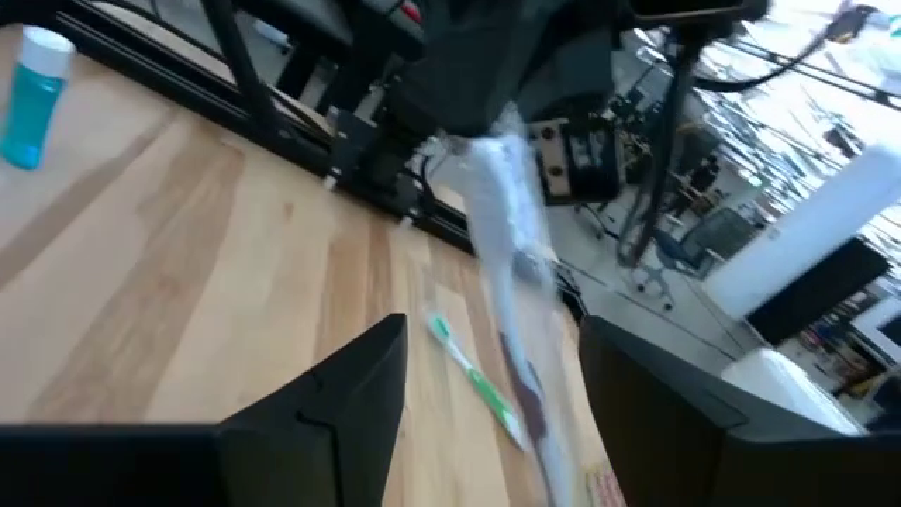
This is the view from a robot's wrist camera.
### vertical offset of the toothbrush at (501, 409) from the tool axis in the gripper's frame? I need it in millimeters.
227 millimeters down

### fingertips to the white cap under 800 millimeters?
Yes

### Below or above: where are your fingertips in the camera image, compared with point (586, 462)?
Above

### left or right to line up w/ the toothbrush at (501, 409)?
Right

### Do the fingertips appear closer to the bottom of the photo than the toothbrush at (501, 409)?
No

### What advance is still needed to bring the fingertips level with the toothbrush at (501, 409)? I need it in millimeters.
252 millimeters

